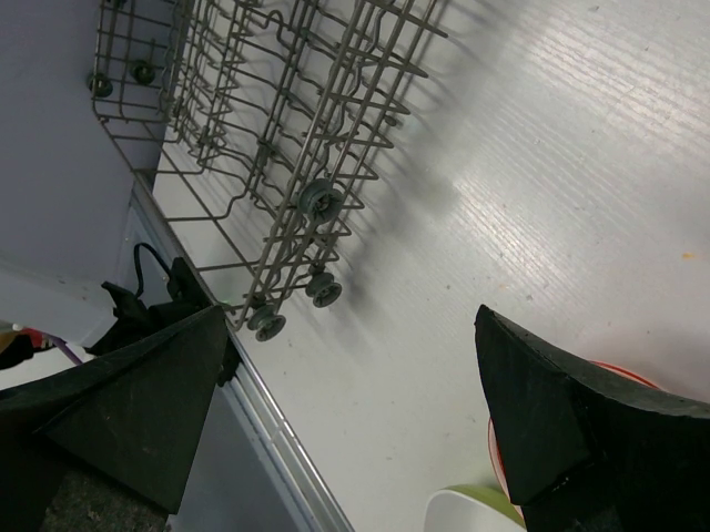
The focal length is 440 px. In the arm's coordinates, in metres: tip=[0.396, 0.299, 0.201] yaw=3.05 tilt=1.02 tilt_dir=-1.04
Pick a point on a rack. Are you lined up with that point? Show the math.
Rack: at (270, 104)
Spot straight below the gripper: (553, 269)
Gap right in the picture ≈ -0.298 m
Gap up in the picture ≈ 0.151 m
Picture right, in the arm's axes = (cos(yaw), sin(yaw)) = (cos(3.05), sin(3.05)) = (-0.996, 0.091)
Picture up, in the arm's axes = (-sin(yaw), cos(yaw)) = (-0.091, -0.996)
Move = gap right · picture right + gap up · picture up = -0.298 · (-0.996, 0.091) + 0.151 · (-0.091, -0.996) = (0.283, -0.178) m
Target = tip + move = (0.396, 0.299) + (0.283, -0.178) = (0.679, 0.121) m
Distance to move = √(0.283² + (-0.178)²) = 0.334 m
Lined up (within 0.02 m)? 0.334 ≥ 0.02, so no
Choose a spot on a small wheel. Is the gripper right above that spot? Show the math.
Small wheel: at (318, 200)
Spot straight below the gripper: (553, 269)
Gap right in the picture ≈ -0.146 m
Gap up in the picture ≈ 0.046 m
Picture right, in the arm's axes = (cos(yaw), sin(yaw)) = (cos(3.05), sin(3.05)) = (-0.996, 0.091)
Picture up, in the arm's axes = (-sin(yaw), cos(yaw)) = (-0.091, -0.996)
Move = gap right · picture right + gap up · picture up = -0.146 · (-0.996, 0.091) + 0.046 · (-0.091, -0.996) = (0.141, -0.059) m
Target = tip + move = (0.396, 0.299) + (0.141, -0.059) = (0.537, 0.240) m
Distance to move = √(0.141² + (-0.059)²) = 0.153 m
Lined up (within 0.02 m)? 0.153 ≥ 0.02, so no
